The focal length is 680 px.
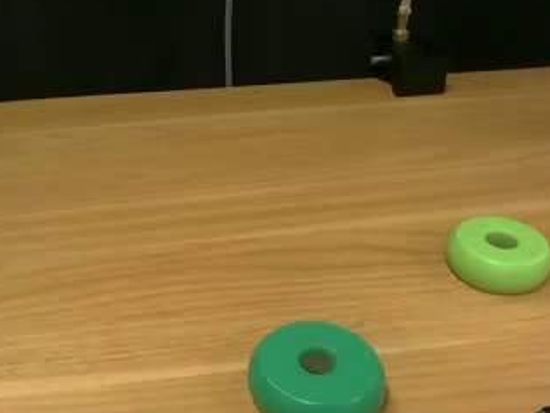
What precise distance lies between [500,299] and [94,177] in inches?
10.63

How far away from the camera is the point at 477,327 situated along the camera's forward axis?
1.142 feet

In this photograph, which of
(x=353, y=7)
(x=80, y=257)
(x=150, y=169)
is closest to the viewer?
(x=80, y=257)

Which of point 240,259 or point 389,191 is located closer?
point 240,259

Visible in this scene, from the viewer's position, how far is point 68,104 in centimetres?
57.7

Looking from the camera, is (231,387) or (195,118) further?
(195,118)

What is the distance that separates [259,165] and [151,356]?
206 mm

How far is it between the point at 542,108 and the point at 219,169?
28.8 cm

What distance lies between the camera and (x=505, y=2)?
76.6cm

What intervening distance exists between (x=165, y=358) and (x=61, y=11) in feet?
1.458

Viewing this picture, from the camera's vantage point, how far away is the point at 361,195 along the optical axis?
45.7 cm

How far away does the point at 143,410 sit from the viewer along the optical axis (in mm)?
288

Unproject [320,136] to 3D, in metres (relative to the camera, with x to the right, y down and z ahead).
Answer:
(0.033, -0.054, 0.534)

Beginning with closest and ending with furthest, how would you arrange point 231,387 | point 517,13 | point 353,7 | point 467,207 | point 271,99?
point 231,387 → point 467,207 → point 271,99 → point 353,7 → point 517,13

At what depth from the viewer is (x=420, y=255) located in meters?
0.399

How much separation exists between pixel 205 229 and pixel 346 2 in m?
0.382

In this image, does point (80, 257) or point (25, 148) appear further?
point (25, 148)

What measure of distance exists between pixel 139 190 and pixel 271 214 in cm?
9.2

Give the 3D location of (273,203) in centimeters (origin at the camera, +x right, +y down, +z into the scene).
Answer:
(-0.2, -0.2, 44.3)

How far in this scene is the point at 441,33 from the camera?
2.511 feet

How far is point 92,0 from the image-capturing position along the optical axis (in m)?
0.643

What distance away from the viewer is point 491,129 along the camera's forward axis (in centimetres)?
55.5

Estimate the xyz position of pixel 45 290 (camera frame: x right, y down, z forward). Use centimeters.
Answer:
(-12.4, 4.6, 35.4)
